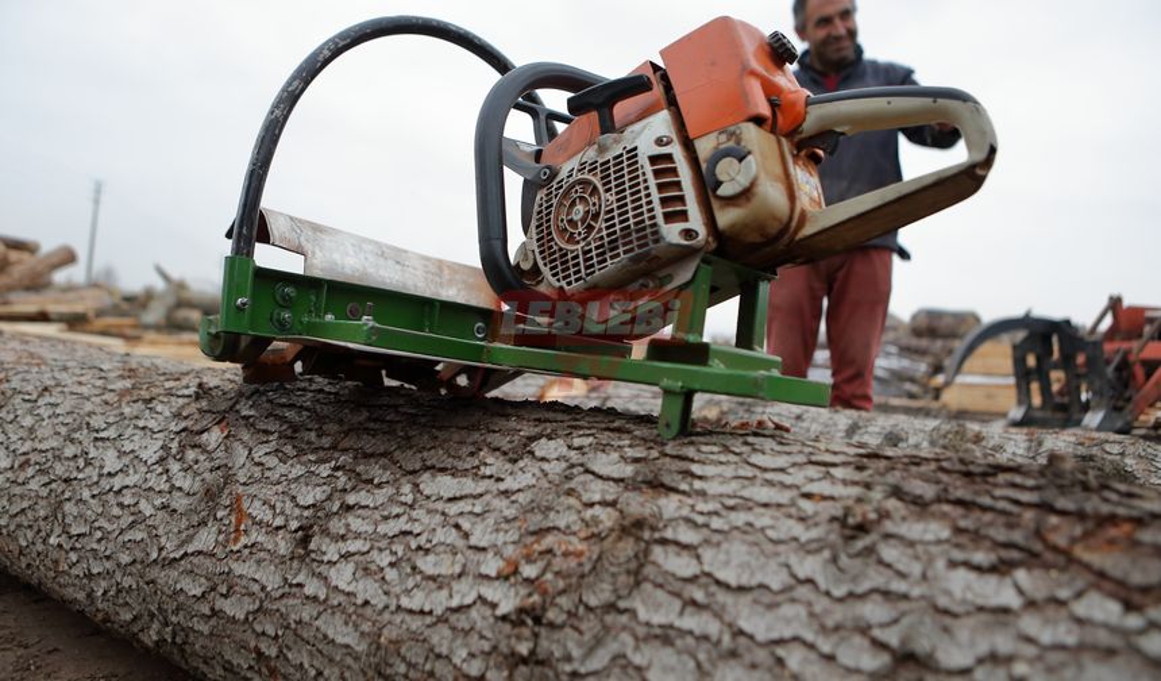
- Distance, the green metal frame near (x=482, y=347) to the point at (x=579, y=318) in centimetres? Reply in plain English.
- distance from the green metal frame near (x=482, y=347) to the point at (x=579, y=318) is roughly 8.7 cm
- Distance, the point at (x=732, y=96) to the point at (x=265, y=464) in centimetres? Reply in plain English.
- distance from the point at (x=732, y=96) to the point at (x=265, y=464) is roughly 45.3 cm
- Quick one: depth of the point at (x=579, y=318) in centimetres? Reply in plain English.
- The point at (x=579, y=318) has a depth from the camera of 68.2 cm.
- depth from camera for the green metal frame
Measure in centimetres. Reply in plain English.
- The green metal frame lies at roughly 64.4 cm from the camera.
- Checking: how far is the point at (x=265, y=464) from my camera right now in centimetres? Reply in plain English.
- The picture puts the point at (x=265, y=464) at a depth of 66.1 cm.
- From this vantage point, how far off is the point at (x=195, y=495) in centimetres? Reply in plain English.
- The camera's distance to the point at (x=195, y=495) comes out to 67.3 cm.
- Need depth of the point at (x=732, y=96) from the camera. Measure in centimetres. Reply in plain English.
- The estimated depth of the point at (x=732, y=96) from the camera is 59.5 cm.
